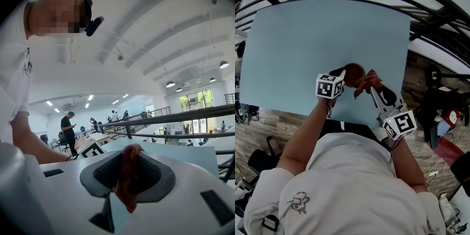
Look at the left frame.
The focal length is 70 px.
How much distance separates the camera from the spot at (79, 62)? (Unit: meters) A rough figure will do. Around 2.2 metres
I need to know which of the spot at (148, 120) and the spot at (79, 113) is farther from the camera. The spot at (79, 113)
Please report the distance between the lens and the spot at (133, 85). (Unit: meters) A rough figure will do. Around 3.6 metres
Of the spot at (185, 160) and the spot at (162, 86), which sits deeper in the scene? The spot at (162, 86)
camera to the spot at (96, 118) distance pls
(Unit: meters) A rough figure will do. Around 6.4 metres
From the spot at (148, 120), how far is the spot at (79, 113)? (Unit: meters) A rough figure will do. Around 6.5 metres
